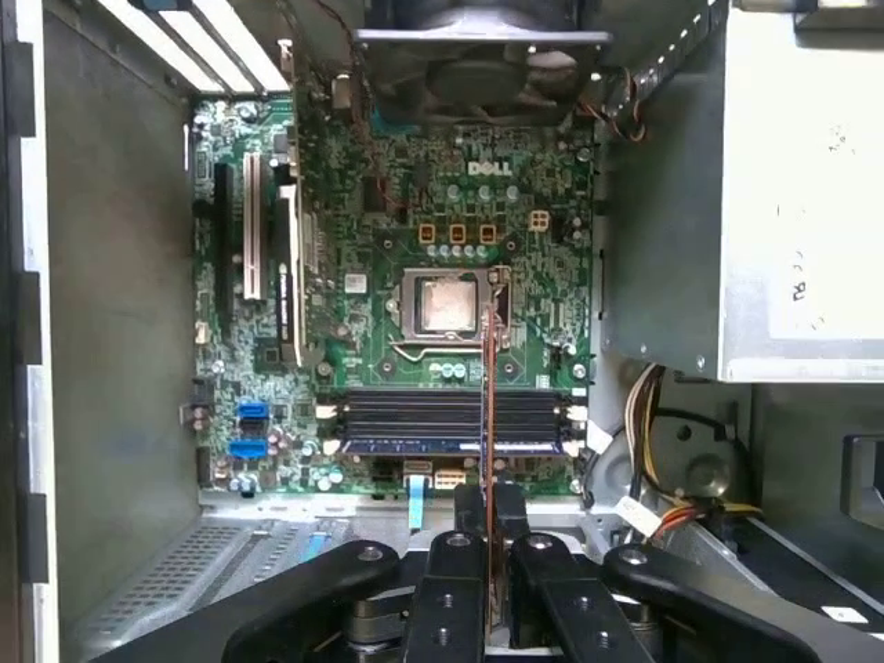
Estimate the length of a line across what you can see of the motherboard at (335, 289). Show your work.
Actual size ≈ 24.3 cm
Edge pixels: (195, 286), (590, 295)
Size in pixels = √((590 - 195)² + (295 - 286)²) = 395 px
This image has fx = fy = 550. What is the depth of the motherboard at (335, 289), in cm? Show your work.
Distance from the camera = focal length · actual size / size in pixels = 550 · 24.3 / 395 = 33.8 cm
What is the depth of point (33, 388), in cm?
18.7
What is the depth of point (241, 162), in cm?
33.2
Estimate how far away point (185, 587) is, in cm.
26.5
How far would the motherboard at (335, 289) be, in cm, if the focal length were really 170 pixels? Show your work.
Distance from the camera = focal length · actual size / size in pixels = 170 · 24.3 / 395 = 10.5 cm
